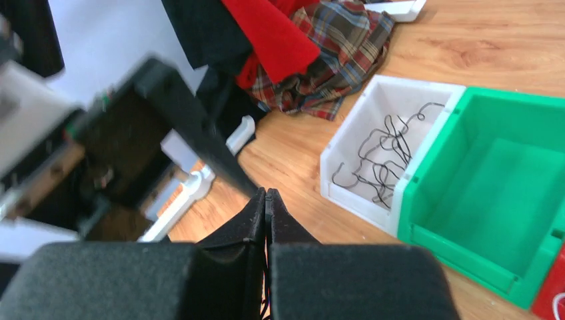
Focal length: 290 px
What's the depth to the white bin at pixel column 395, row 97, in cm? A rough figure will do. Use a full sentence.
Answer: Looking through the camera, the white bin at pixel column 395, row 97 is about 39 cm away.
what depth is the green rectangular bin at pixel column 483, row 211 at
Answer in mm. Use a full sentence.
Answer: The z-distance from the camera to the green rectangular bin at pixel column 483, row 211 is 313 mm.
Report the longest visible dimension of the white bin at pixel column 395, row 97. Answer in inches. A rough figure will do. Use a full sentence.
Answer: Based on the photo, the length of the white bin at pixel column 395, row 97 is estimated at 7 in.
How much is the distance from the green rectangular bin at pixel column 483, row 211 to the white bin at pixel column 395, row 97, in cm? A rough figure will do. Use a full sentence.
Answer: The green rectangular bin at pixel column 483, row 211 and the white bin at pixel column 395, row 97 sit about 18 cm from each other.
